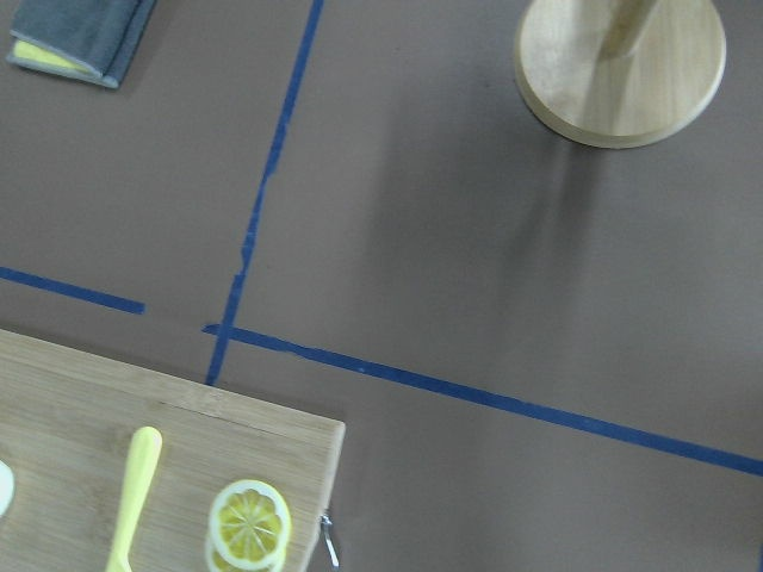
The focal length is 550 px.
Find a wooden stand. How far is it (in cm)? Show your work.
Location: (620, 66)
Endpoints: (516, 74), (721, 74)
Span in the image = 721 − 516 = 205 px
Real span ≈ 14.5 cm
Depth = focal length × real span ÷ span in the image = 550 × 14.5 ÷ 205 = 38.9 cm
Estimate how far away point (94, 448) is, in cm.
41.5
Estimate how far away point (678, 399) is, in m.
0.373
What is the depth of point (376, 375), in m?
0.405
